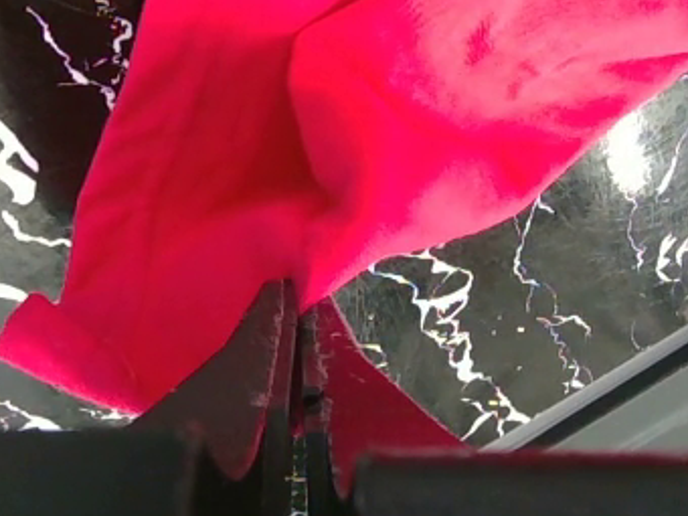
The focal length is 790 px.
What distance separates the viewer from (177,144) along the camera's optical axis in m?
0.211

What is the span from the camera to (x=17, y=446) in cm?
3.4

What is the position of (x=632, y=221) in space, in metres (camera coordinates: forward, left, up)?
(0.343, -0.123, 0.016)

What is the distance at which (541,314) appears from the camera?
1.187 ft

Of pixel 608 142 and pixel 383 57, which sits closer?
pixel 383 57

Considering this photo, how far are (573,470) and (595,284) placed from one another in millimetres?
344

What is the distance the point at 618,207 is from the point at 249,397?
0.275 meters

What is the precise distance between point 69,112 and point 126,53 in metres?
0.022

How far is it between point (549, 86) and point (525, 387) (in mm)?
208

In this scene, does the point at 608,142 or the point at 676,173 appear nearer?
the point at 608,142

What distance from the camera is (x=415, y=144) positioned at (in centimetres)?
20.8

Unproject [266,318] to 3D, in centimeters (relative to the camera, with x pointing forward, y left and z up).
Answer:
(11.9, 1.2, -0.9)

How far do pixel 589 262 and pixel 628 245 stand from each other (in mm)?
20

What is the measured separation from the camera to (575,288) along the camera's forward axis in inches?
14.14

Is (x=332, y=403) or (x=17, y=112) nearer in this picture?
(x=332, y=403)

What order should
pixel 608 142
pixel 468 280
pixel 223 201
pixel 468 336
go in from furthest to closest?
1. pixel 468 336
2. pixel 468 280
3. pixel 608 142
4. pixel 223 201

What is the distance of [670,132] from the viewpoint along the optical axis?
1.026 feet

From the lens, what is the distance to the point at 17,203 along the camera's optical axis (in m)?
0.216

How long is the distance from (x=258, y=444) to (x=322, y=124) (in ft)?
0.447

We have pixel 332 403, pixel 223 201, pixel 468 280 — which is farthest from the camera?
pixel 468 280

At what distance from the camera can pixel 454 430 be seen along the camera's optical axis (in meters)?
0.401

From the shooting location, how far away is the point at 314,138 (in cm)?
20.1

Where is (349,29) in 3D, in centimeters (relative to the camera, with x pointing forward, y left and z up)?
(20.3, -0.1, 6.0)
